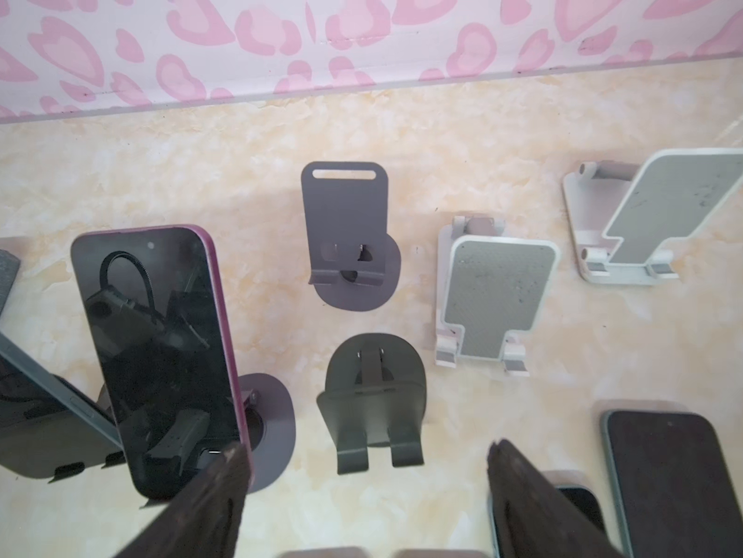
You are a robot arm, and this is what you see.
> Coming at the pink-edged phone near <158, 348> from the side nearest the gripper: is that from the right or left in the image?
right
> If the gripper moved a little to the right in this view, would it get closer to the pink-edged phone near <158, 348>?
no
